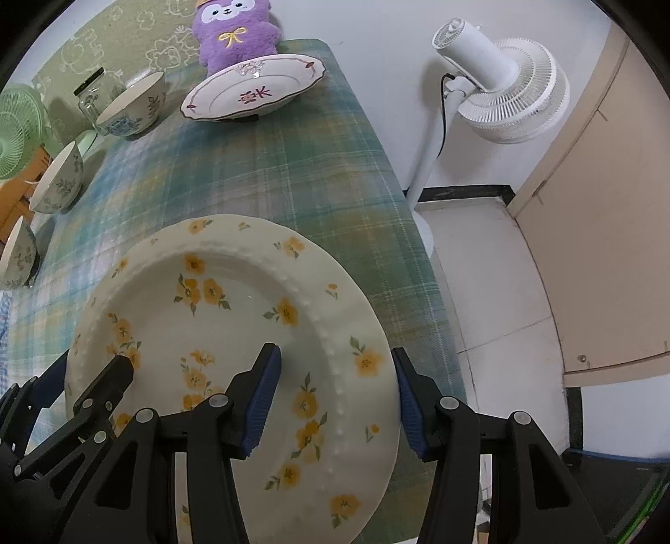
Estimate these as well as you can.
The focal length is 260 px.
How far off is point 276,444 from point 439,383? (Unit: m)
About 0.100 m
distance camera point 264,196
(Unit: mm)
About 192 mm
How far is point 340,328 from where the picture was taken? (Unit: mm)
About 106 mm
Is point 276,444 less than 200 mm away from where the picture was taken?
Yes
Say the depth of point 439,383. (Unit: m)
About 0.141 m
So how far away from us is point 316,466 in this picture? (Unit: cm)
About 8.6 cm
